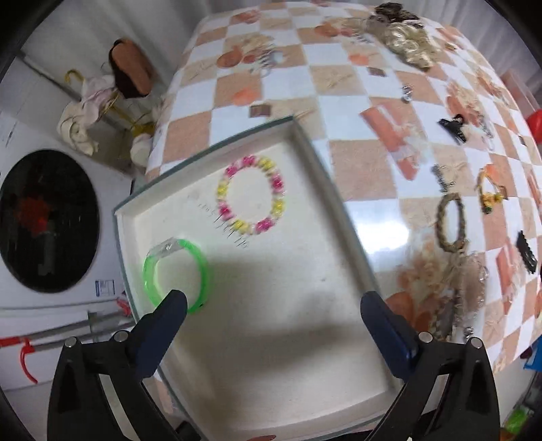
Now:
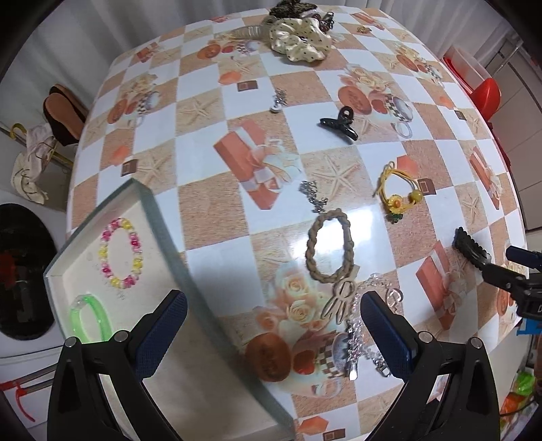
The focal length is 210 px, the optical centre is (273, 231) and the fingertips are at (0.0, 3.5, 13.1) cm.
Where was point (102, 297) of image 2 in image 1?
[207, 244]
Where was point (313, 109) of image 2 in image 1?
[432, 109]
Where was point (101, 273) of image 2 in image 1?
[215, 214]
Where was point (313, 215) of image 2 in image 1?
[441, 194]
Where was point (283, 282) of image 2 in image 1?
[421, 245]
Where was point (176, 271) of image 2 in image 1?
[339, 217]
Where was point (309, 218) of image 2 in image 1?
[439, 195]
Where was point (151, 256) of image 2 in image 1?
[297, 201]
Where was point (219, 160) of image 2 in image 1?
[365, 128]
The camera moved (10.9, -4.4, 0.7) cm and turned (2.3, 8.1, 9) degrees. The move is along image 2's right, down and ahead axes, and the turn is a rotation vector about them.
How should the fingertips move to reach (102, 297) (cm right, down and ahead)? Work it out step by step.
Same point in image 1: (207, 244)
Lens distortion: too large to triangulate
Depth ≈ 17.0 cm
Right of the camera ≈ -19.4 cm
Down from the camera ≈ 7.4 cm
From the fingertips = (right, down, depth) - fingertips = (-19.4, 7.4, 17.0) - (0.0, 3.5, 13.1) = (-19.4, 3.9, 3.9) cm
Would the fingertips close on that exact spot? no
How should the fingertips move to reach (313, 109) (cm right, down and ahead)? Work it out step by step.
Same point in image 1: (432, 109)
Lens distortion: too large to triangulate
Depth ≈ 20.5 cm
Right of the camera ≈ 4.5 cm
Down from the camera ≈ -13.8 cm
From the fingertips = (right, down, depth) - fingertips = (4.5, -13.8, 20.5) - (0.0, 3.5, 13.1) = (4.5, -17.3, 7.4) cm
Would the fingertips close on that exact spot? no
